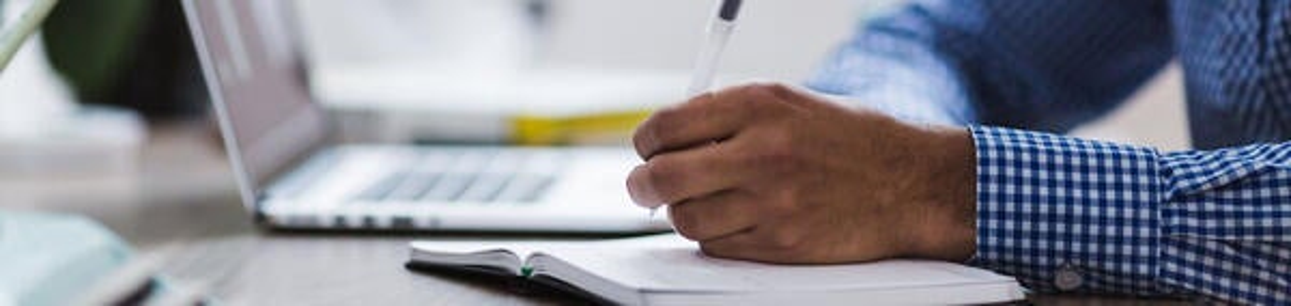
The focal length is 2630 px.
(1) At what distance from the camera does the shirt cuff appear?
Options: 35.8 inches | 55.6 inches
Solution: 35.8 inches
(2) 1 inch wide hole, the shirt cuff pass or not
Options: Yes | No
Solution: No
